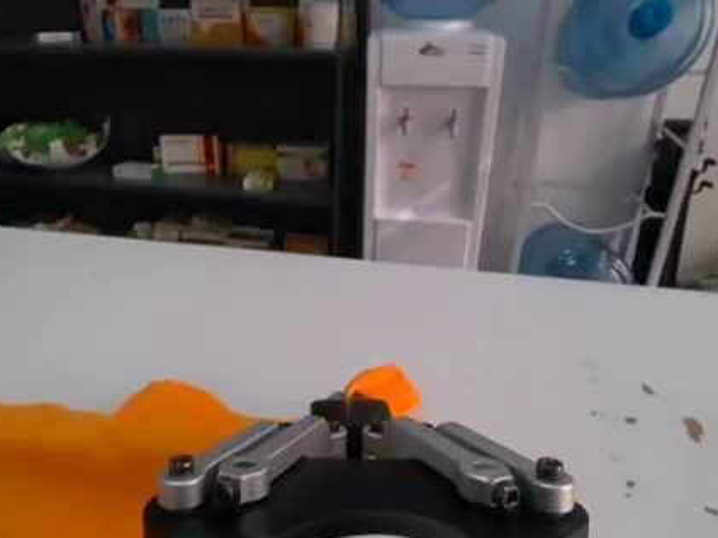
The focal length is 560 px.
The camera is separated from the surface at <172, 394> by 28 cm.
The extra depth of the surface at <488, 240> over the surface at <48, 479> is 140 cm.
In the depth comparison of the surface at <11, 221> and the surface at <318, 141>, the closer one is the surface at <318, 141>.
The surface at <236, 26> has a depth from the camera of 152 cm.
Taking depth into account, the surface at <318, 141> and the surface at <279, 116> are 14 cm apart.
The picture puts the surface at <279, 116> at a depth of 168 cm.
